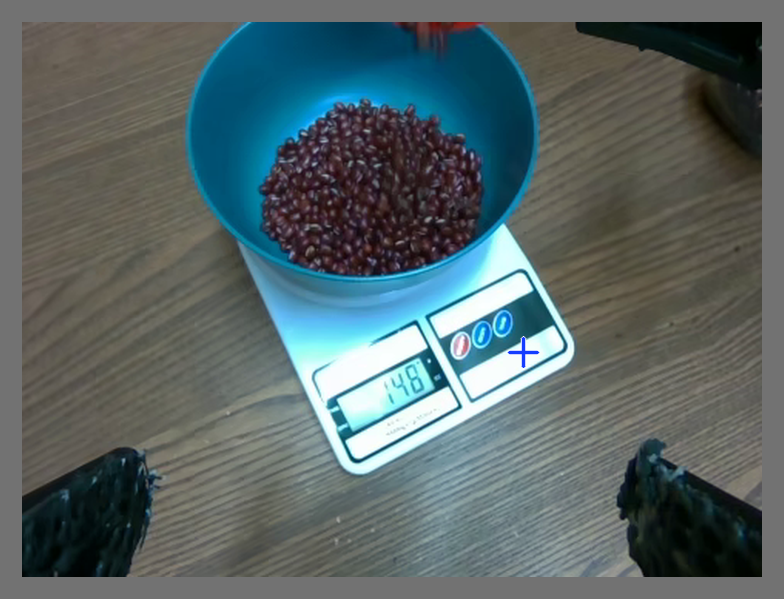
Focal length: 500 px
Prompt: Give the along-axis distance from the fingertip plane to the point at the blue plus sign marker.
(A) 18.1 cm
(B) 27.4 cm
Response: A

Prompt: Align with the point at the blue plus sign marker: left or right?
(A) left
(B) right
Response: B

